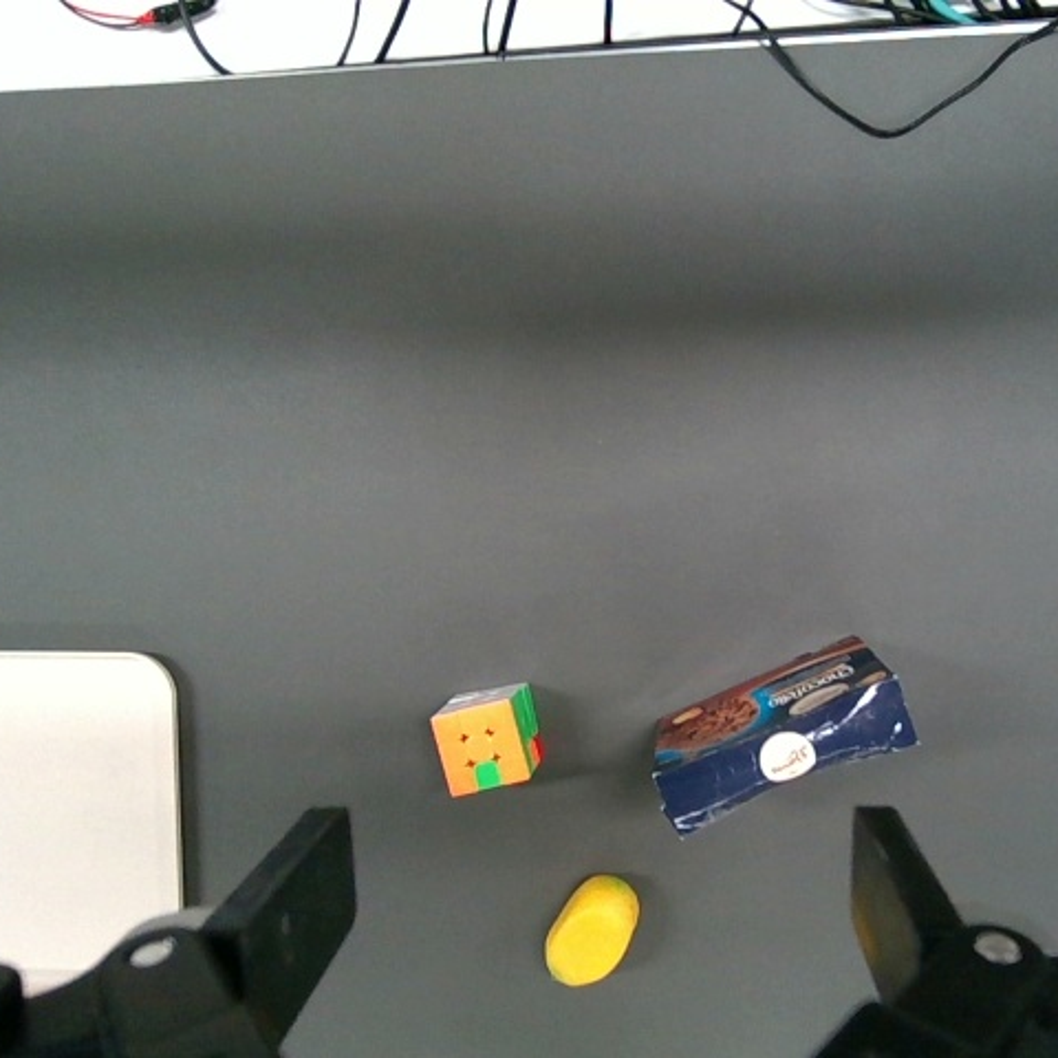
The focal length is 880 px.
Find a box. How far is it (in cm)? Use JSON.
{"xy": [829, 706], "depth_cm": 51.3}
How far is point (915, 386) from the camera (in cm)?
61.2
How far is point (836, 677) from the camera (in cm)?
54.4
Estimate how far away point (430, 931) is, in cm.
63.8
